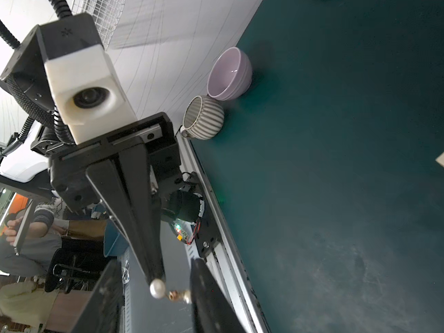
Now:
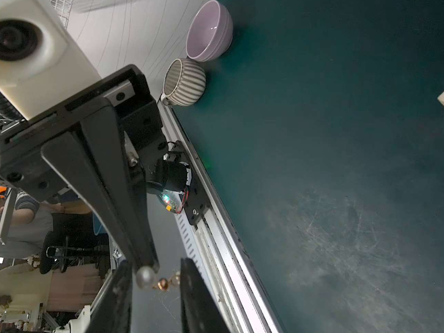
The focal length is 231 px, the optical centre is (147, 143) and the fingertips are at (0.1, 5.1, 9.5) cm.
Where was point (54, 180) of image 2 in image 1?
[88, 195]
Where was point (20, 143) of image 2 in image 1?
[70, 162]
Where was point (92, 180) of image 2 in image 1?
[122, 200]
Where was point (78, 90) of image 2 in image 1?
[119, 127]
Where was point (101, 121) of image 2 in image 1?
[134, 154]
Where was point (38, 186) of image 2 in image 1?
[75, 198]
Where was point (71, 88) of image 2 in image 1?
[115, 126]
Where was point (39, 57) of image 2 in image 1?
[103, 108]
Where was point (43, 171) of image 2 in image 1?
[82, 187]
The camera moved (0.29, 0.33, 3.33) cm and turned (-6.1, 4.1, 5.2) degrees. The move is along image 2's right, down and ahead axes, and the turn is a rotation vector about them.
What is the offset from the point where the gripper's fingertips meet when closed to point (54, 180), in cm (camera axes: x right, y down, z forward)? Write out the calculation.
Match in image 1: (88, 195)
Lens distortion: small
With the camera's turn undone = (88, 195) rotated by (6.1, -4.1, -5.2) degrees = (75, 176)
Shift in x = 75 − 54 = 21 px
Pixels from centre = 75 − 147 = -72 px
Depth = (focal length × move right − pixels from centre × move ahead) / shift = (231 × 0.29 − (-72) × 3.33) / 21 = (66.99 − (-239.76)) / 21 = 306.75 / 21 = 14.6 cm
Right of the camera = (x − centre x) × depth / focal length = (54 − 147) × 14.6 / 231 = -5.9 cm
Down from the camera = (y − centre y) × depth / focal length = (180 − 143) × 14.6 / 231 = 2.3 cm
Offset = (right, down, depth) − fingertips = (-5.9, 2.3, 14.6) − (0.1, 5.1, 9.5) = (-6.0, -2.8, 5.1) cm
If I closed now, would that point be between the fingertips? no
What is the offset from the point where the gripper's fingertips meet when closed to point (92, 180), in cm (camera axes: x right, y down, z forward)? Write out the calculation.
Match in image 1: (122, 200)
Lens distortion: small
With the camera's turn undone = (122, 200) rotated by (6.1, -4.1, -5.2) degrees = (110, 178)
Shift in x = 110 − 92 = 18 px
Pixels from centre = 110 − 147 = -37 px
Depth = (focal length × move right − pixels from centre × move ahead) / shift = (231 × 0.29 − (-37) × 3.33) / 18 = (66.99 − (-123.21)) / 18 = 190.2 / 18 = 10.6 cm
Right of the camera = (x − centre x) × depth / focal length = (92 − 147) × 10.6 / 231 = -2.5 cm
Down from the camera = (y − centre y) × depth / focal length = (180 − 143) × 10.6 / 231 = 1.7 cm
Offset = (right, down, depth) − fingertips = (-2.5, 1.7, 10.6) − (0.1, 5.1, 9.5) = (-2.6, -3.4, 1.1) cm
If I closed now, would that point be between the fingertips? no
